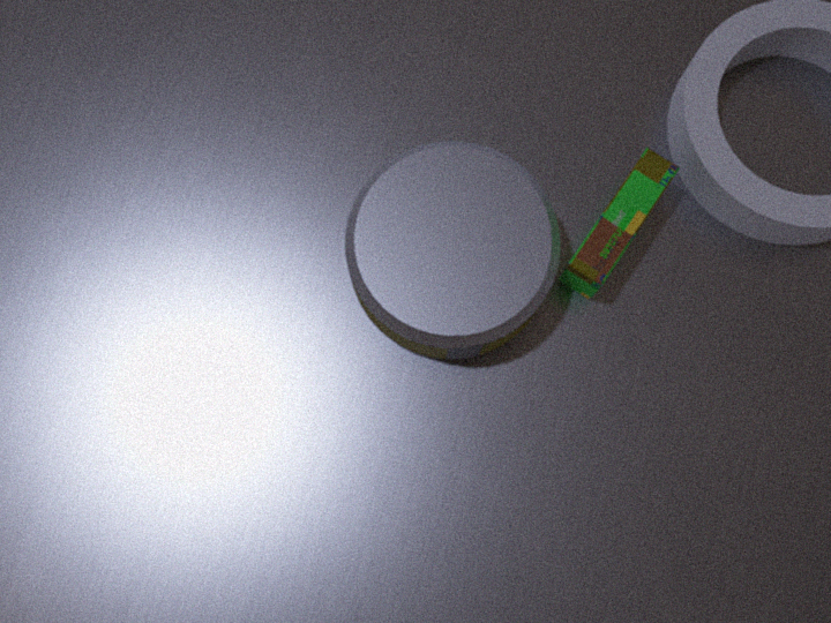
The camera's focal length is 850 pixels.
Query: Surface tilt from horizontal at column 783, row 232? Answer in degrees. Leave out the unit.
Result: 90
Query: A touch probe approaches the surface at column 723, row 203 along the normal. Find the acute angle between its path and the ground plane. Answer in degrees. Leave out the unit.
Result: 0
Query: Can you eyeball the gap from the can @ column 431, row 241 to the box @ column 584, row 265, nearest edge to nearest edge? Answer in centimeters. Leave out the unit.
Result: 0.4
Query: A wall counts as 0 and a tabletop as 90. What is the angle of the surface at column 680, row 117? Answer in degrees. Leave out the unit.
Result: 2
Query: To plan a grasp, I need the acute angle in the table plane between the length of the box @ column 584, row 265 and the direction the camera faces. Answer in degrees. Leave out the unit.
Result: 35
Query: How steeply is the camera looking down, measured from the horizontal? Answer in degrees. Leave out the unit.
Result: 78
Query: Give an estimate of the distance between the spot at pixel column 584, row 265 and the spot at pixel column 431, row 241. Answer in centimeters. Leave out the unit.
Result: 6.2
